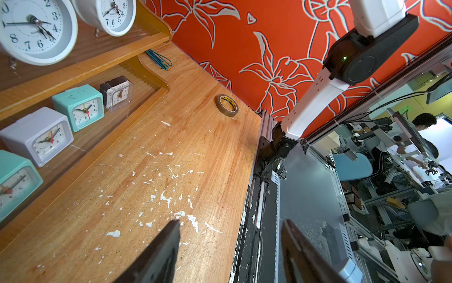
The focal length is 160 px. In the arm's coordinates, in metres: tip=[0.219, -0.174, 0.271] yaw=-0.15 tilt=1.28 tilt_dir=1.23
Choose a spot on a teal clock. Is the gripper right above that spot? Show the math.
Teal clock: at (79, 102)
Spot straight below the gripper: (143, 271)
Gap right in the picture ≈ -0.183 m
Gap up in the picture ≈ 0.191 m
Picture right, in the arm's axes = (cos(yaw), sin(yaw)) = (cos(-0.15), sin(-0.15)) = (0.989, -0.149)
Picture up, in the arm's axes = (-sin(yaw), cos(yaw)) = (0.149, 0.989)
Move = gap right × picture right + gap up × picture up = -0.183 × (0.989, -0.149) + 0.191 × (0.149, 0.989) = (-0.153, 0.216) m
Goal = tip + move = (0.219, -0.174) + (-0.153, 0.216) = (0.066, 0.042) m
Length of the move = √((-0.153)² + 0.216²) = 0.265 m
Lined up (within 0.02 m)? 0.265 ≥ 0.02, so no
